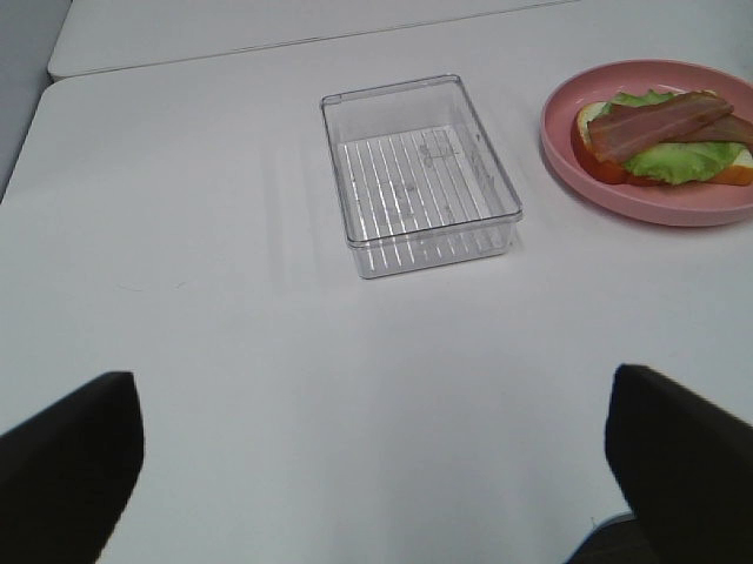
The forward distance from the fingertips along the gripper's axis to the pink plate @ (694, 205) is 35 centimetres.
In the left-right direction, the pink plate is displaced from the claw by 26 centimetres right.
